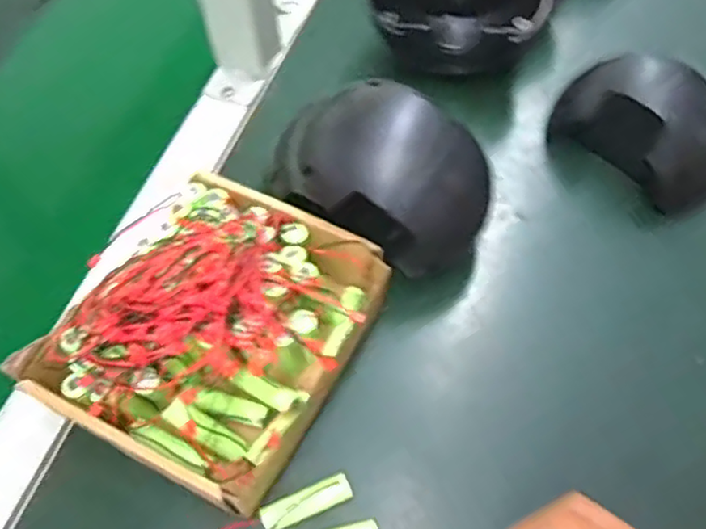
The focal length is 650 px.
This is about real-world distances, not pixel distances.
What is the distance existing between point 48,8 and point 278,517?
792 millimetres

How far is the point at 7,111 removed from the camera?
82.0cm

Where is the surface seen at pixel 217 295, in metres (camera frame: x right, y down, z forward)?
(-0.070, 0.017, 0.344)

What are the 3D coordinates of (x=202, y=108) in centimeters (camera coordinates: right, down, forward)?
(-11.6, -12.1, 52.5)

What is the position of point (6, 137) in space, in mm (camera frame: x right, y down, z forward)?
(-410, -149, 813)

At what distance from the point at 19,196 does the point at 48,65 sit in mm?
184

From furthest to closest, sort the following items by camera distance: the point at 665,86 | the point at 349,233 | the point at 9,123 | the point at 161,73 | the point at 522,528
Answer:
the point at 161,73, the point at 9,123, the point at 665,86, the point at 349,233, the point at 522,528

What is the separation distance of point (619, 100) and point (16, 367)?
1.316ft

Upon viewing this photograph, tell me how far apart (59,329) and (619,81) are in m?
0.396

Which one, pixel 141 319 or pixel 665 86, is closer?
pixel 141 319

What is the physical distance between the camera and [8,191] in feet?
2.621

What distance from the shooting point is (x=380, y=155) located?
0.383m

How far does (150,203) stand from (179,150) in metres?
0.058

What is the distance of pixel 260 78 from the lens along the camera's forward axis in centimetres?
53.2

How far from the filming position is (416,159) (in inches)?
15.28

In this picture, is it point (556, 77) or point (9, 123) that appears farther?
point (9, 123)

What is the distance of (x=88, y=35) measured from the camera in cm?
91.5

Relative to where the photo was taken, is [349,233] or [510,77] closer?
[349,233]

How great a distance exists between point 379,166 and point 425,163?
1.15 inches

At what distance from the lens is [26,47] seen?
0.850m

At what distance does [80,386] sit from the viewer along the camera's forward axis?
13.77 inches

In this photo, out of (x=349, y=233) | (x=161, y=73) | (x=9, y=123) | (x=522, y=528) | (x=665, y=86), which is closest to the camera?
(x=522, y=528)

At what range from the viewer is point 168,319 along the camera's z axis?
1.110 ft
